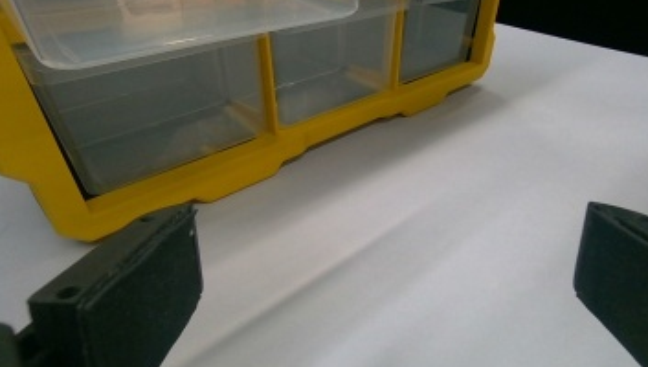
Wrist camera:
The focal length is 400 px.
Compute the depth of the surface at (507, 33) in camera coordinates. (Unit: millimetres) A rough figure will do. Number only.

570

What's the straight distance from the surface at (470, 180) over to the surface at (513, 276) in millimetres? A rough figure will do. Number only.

87

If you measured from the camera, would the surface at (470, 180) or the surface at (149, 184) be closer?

surface at (149, 184)

